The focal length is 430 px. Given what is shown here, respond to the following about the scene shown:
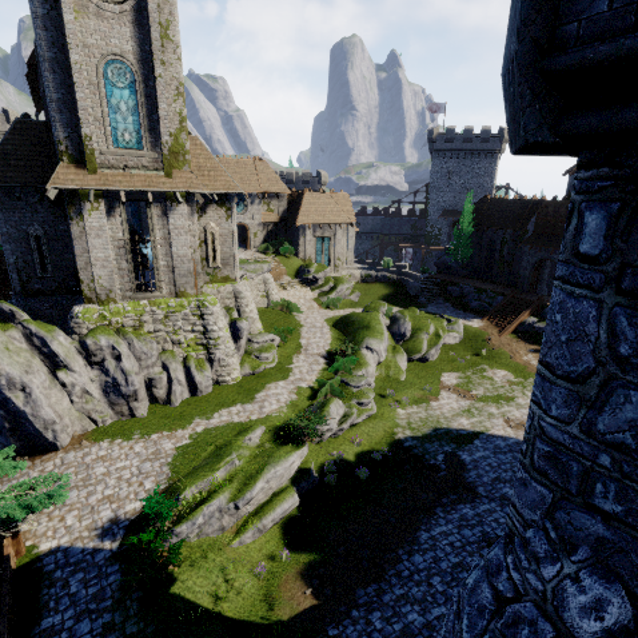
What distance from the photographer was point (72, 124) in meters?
21.0

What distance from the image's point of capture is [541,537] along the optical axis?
394 cm

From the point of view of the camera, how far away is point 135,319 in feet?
77.2

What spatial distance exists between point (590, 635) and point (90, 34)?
2586 centimetres

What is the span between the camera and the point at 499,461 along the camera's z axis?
21.7 metres

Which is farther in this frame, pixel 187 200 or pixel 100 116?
pixel 187 200

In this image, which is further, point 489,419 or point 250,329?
point 250,329

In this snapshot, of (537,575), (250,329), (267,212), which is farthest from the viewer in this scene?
(267,212)

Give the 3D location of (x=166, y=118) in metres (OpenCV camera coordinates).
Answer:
(-7.33, -9.66, 22.08)

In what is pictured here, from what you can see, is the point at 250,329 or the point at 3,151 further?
the point at 250,329

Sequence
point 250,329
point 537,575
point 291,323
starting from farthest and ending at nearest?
point 291,323, point 250,329, point 537,575

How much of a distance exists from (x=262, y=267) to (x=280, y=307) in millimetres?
3745

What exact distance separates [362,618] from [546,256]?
37.5 m

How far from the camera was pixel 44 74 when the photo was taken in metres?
20.2

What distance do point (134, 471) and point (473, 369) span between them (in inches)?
1010

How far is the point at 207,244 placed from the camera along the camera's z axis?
27776 millimetres

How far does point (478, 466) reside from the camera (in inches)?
841

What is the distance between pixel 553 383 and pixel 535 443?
0.68 metres

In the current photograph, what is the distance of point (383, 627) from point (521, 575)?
12.0 metres

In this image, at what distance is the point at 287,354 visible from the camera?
97.2 feet

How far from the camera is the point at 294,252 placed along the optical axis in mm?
46484

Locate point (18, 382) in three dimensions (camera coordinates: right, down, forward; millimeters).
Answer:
(-12848, 2806, 19114)

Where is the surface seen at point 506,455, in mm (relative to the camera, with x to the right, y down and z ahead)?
(10236, 7477, 22124)
